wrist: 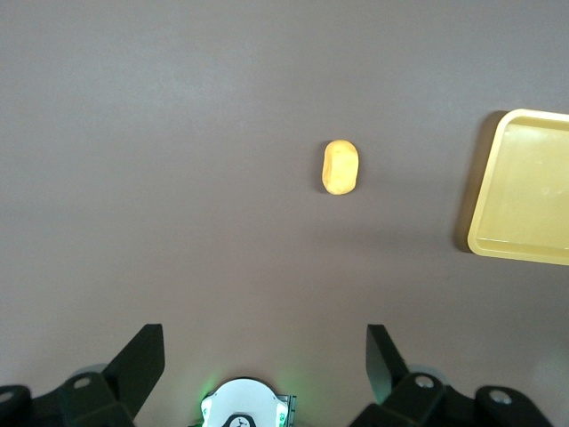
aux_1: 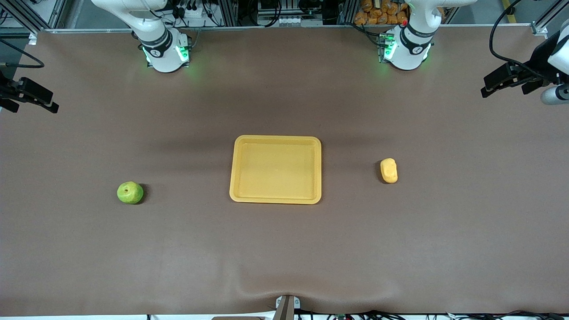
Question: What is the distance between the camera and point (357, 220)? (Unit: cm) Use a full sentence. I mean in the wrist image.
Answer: The camera sees point (357, 220) at a depth of 64.4 centimeters.

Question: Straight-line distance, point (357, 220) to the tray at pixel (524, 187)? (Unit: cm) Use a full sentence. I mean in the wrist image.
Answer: A string stretched from point (357, 220) to the tray at pixel (524, 187) would measure 30.7 centimeters.

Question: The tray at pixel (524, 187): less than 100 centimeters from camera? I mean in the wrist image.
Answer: Yep.

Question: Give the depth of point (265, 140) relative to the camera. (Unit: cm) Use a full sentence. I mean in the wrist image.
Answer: The scene depth at point (265, 140) is 60.9 centimeters.

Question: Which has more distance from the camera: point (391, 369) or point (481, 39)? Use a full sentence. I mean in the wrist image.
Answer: Looking at point (481, 39) and point (391, 369), the one further back is point (481, 39).

